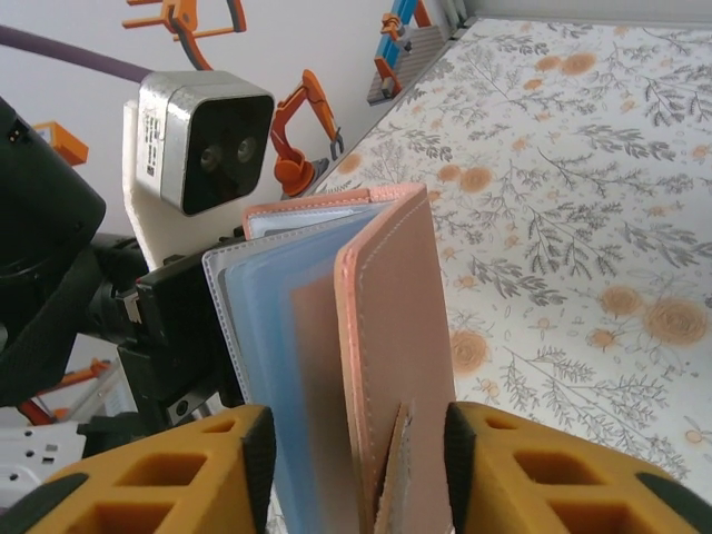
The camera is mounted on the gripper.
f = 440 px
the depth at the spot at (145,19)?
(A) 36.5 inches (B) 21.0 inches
(B)
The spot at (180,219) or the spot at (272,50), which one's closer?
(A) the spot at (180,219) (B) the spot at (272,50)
(A)
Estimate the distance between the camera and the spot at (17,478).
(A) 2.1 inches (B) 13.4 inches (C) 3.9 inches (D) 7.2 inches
(B)
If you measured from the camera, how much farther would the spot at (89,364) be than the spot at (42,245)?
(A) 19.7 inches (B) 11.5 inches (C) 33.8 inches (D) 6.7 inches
(A)
